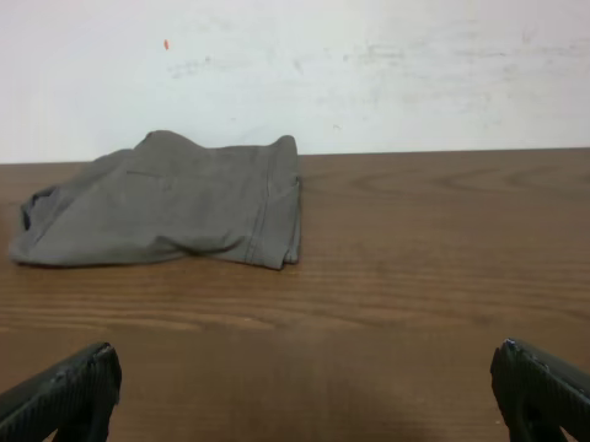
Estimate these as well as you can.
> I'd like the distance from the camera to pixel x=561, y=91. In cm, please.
53.6 cm.
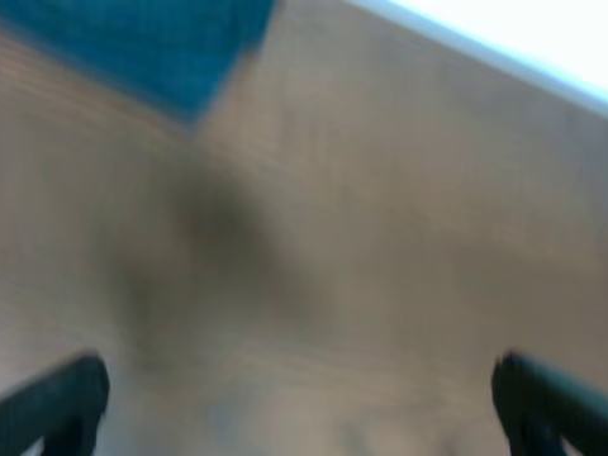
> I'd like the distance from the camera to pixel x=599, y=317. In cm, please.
49.5 cm.
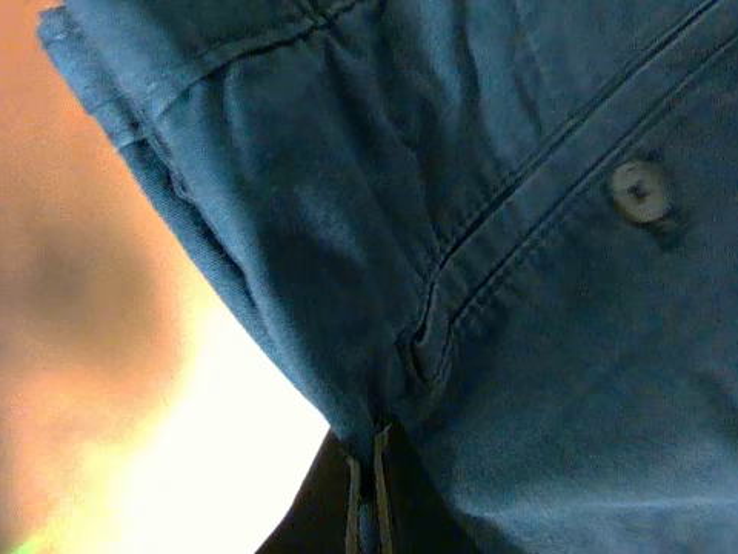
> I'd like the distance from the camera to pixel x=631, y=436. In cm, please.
16.1 cm.
